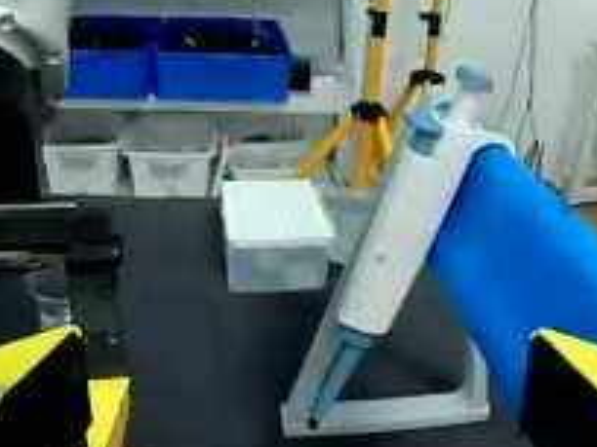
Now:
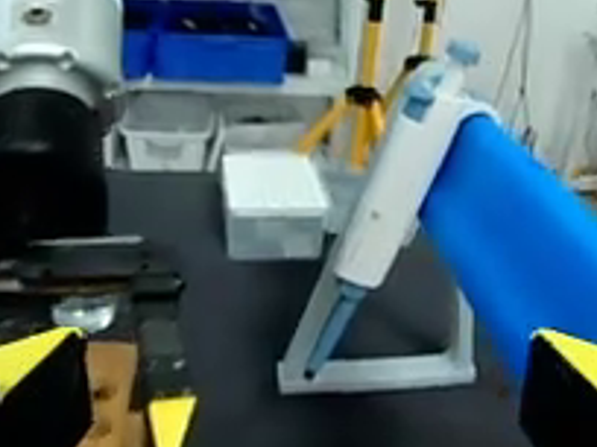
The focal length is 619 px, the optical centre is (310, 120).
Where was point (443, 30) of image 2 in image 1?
[449, 46]
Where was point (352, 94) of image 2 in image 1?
[357, 111]
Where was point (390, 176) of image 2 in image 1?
[398, 213]
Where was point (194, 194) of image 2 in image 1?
[196, 221]
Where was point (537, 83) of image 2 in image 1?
[544, 95]
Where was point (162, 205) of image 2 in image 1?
[163, 232]
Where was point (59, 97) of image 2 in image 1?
moved
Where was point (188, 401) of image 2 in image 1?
moved
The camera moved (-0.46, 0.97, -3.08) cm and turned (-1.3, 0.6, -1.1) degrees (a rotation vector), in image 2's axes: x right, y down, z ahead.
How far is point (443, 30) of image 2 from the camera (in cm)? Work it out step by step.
Same point in image 1: (449, 46)
Lens distortion: small
Without the rotation = (449, 46) rotated by (1.3, -0.6, 1.1) degrees = (444, 35)
Shift in y = 35 - 30 = 5 px, too small to triangulate
Depth ≈ 255.0 cm
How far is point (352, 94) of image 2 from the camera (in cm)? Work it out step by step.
Same point in image 1: (357, 111)
Lens distortion: small
Without the rotation = (357, 111) rotated by (1.3, -0.6, 1.1) degrees = (351, 98)
Shift in y = 98 - 94 = 4 px, too small to triangulate
Depth ≈ 190.8 cm
